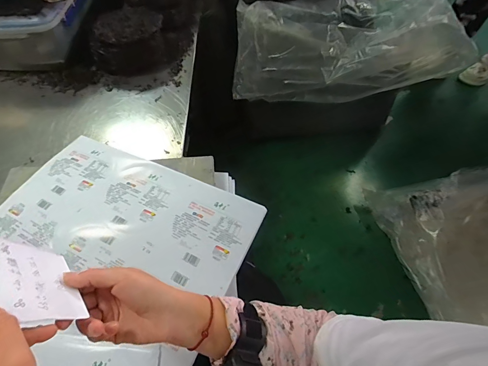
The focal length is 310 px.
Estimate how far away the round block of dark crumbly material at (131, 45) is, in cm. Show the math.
Opposite edges: (89, 41), (164, 42)
Real size ≈ 23.1 cm
Apparent size = √((164 - 89)² + (42 - 41)²) = 75 px
Distance = focal length · real size / apparent size = 310 · 23.1 / 75 = 95.5 cm
